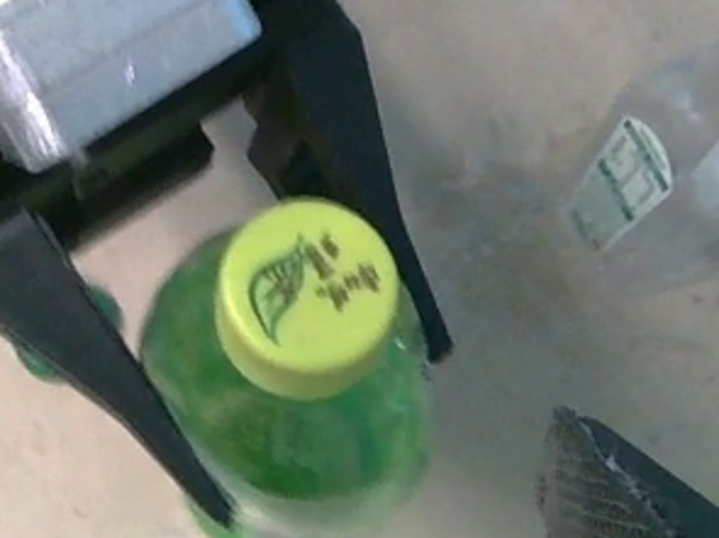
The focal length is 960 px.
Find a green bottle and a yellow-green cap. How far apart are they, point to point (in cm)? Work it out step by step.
Green bottle: pixel (283, 351), depth ≈ 15.2 cm
Yellow-green cap: pixel (305, 283), depth ≈ 15.6 cm
Difference in the image plane ≈ 1.1 cm
Depth difference = 15.6 - 15.2 = 0.4 cm
Straight-line distance = √(difference in the image plane² + depth difference²) = √(1.1² + 0.4²) = 1.2 cm
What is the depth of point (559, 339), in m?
0.384
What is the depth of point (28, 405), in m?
0.368
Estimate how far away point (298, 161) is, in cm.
22.9
